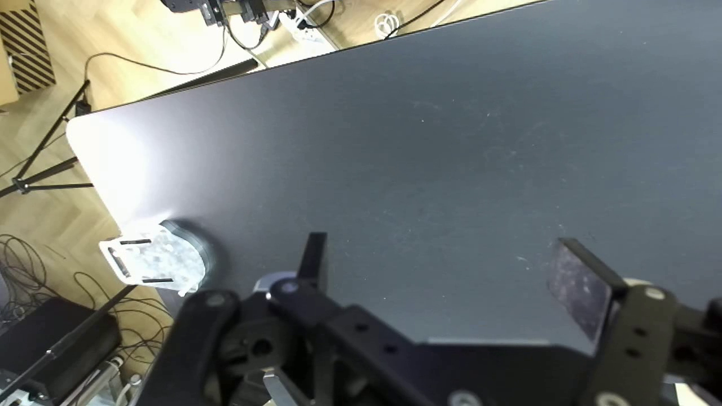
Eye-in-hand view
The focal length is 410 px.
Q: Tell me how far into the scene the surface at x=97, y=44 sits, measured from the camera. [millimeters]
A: 1701 mm
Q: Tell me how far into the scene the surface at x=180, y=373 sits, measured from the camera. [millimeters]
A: 83 mm
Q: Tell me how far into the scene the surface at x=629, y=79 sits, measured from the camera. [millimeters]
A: 548 mm
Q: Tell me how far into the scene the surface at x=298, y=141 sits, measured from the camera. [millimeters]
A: 730 mm
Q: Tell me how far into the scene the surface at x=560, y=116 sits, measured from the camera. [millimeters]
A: 594 mm
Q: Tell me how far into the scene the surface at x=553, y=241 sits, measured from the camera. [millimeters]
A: 691 mm
